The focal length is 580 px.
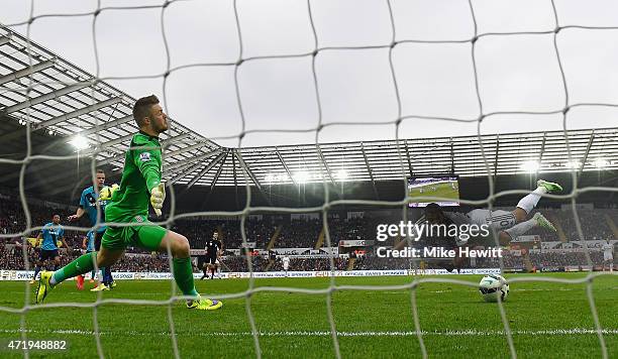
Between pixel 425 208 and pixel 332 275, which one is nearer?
pixel 332 275

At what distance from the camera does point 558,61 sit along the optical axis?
2.98 metres

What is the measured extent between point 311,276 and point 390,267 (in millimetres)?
8008

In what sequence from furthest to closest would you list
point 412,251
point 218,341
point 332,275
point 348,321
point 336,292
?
point 412,251 → point 336,292 → point 348,321 → point 218,341 → point 332,275

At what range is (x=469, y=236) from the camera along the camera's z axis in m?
37.8

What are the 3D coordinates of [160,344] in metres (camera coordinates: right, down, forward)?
(-1.05, 1.16, 4.12)

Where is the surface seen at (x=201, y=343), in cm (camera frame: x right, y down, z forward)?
(-75, 115, 409)

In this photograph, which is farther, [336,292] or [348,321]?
[336,292]

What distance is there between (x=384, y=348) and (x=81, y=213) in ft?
18.7

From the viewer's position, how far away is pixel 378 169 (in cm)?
3322

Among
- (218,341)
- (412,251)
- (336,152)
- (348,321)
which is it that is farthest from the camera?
(412,251)

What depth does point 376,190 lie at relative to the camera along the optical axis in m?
37.9

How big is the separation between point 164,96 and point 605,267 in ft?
120

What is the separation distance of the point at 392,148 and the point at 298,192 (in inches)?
508

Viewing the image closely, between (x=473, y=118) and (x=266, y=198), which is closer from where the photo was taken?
(x=473, y=118)

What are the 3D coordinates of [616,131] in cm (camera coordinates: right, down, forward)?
(1106, -173, 2103)

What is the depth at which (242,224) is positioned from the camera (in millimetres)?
3279

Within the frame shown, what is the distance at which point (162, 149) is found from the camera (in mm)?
4133

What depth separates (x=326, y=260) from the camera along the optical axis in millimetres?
39000

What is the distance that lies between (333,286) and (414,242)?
118ft

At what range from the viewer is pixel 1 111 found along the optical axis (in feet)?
73.0

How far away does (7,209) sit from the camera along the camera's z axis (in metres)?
32.4

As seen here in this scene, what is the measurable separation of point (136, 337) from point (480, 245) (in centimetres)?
3562
